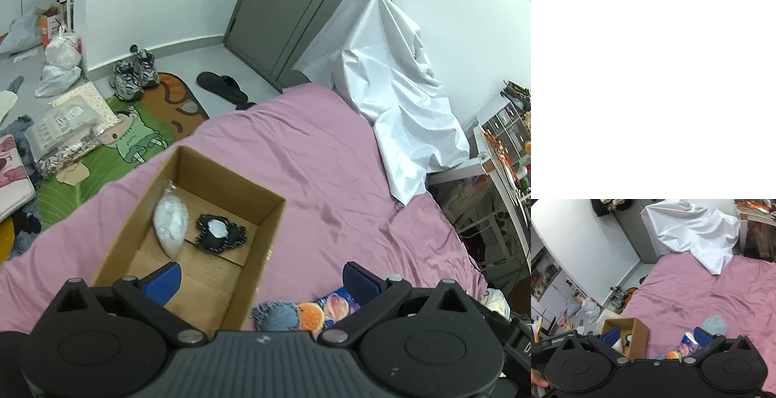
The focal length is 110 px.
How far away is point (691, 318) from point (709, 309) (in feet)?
0.21

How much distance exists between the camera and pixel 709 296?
383 millimetres

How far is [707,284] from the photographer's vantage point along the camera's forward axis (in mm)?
420

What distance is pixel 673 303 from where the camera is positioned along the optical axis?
0.42 metres

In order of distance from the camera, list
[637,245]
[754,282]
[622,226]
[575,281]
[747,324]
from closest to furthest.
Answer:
[747,324]
[754,282]
[575,281]
[622,226]
[637,245]

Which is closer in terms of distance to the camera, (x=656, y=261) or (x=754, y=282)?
(x=754, y=282)

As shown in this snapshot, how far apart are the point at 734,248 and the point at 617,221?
1418 millimetres

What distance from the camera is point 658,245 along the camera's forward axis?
0.81 metres

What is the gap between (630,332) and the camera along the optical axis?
1.412 ft

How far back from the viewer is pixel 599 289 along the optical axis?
129.3 cm

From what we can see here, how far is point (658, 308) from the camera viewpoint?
1.466 ft

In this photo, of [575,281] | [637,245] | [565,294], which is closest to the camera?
[575,281]

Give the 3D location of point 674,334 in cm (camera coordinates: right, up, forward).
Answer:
(5.7, -11.3, 35.9)

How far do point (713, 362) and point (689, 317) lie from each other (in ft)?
1.07

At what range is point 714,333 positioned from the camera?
233 millimetres

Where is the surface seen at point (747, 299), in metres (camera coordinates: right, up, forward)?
(0.307, 0.001, 0.298)

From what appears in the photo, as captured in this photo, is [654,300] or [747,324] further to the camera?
[654,300]

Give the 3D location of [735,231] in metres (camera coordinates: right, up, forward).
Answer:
(0.429, 0.371, 0.426)

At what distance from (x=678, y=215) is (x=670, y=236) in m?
0.20

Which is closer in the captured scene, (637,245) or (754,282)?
(754,282)

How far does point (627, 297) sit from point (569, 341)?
1.28 metres

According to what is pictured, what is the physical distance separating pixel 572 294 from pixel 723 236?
237.3cm

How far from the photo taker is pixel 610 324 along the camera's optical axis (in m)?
0.42
